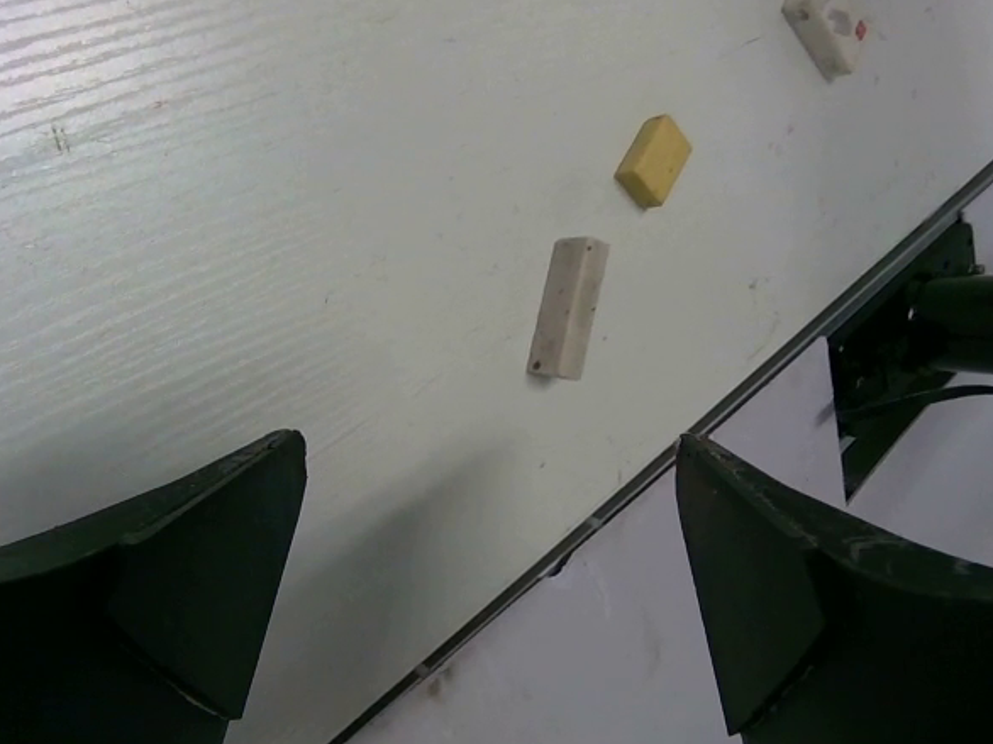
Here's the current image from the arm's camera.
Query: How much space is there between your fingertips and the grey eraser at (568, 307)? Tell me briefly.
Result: 4.4 in away.
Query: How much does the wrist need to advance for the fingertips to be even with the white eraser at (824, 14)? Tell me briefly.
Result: The white eraser at (824, 14): 10.7 in.
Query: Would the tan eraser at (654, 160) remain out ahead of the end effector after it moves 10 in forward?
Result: no
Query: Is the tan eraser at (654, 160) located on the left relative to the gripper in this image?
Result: no
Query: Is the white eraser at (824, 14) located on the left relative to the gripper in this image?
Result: no
